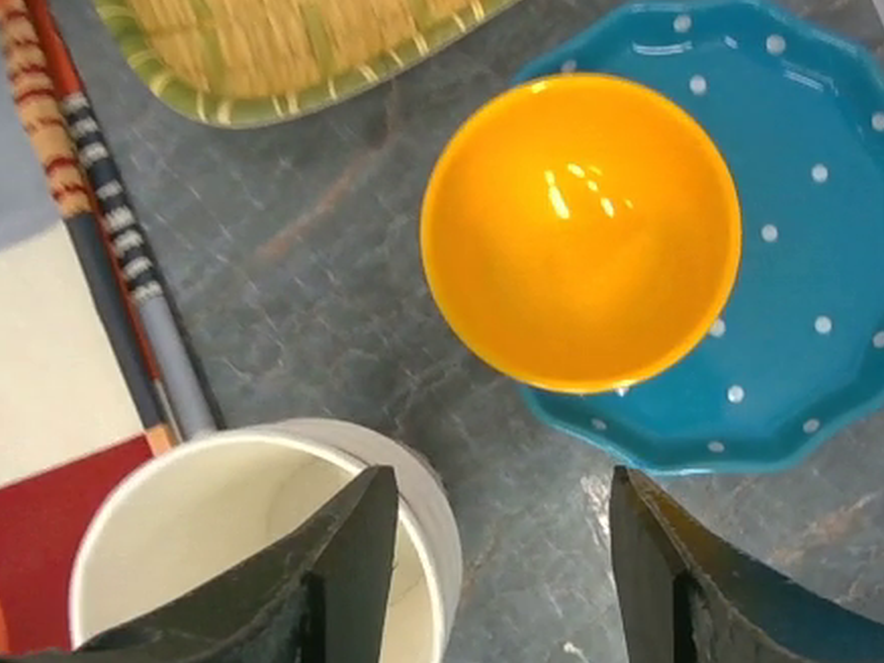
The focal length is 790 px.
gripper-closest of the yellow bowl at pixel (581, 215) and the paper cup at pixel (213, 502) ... the paper cup
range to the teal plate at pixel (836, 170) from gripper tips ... 254 mm
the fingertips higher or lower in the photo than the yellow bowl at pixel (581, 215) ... lower
